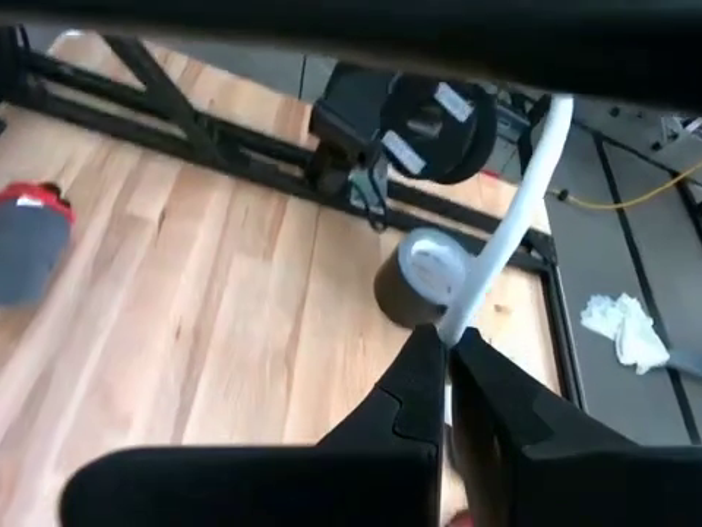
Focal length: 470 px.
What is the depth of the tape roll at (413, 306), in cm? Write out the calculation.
Real span ≈ 12.5 cm
Edges: (392, 319), (448, 235)
Apparent span = √((448 − 392)² + (319 − 235)²) = 101 px
Depth = focal length × real span ÷ apparent span = 470 × 12.5 ÷ 101 = 58.2 cm
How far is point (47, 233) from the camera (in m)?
0.411
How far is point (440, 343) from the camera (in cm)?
9.4
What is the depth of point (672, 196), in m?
3.026
